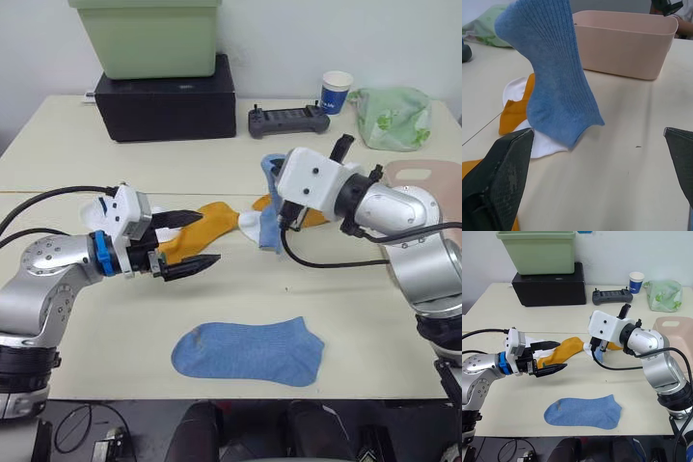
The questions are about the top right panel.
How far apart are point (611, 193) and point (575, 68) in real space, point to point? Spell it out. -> Fourteen centimetres
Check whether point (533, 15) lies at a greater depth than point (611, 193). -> No
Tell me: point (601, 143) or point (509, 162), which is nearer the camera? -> Point (509, 162)
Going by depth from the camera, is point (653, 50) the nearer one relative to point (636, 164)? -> No
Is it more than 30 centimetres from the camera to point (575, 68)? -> No
